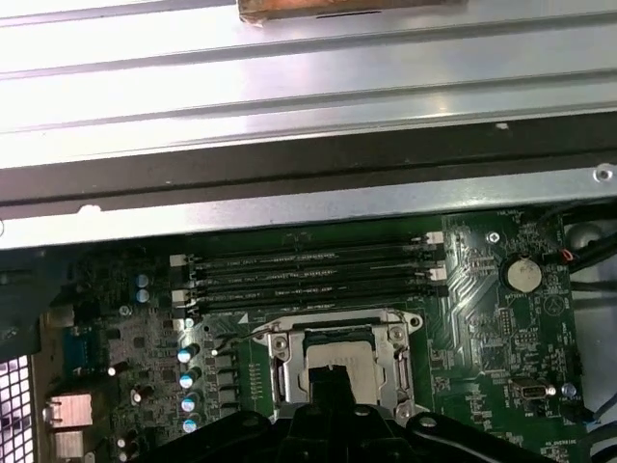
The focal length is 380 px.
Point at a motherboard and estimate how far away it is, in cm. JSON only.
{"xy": [185, 322], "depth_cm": 22.9}
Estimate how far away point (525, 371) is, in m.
0.23
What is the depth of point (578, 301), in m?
0.24
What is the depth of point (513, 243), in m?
0.23
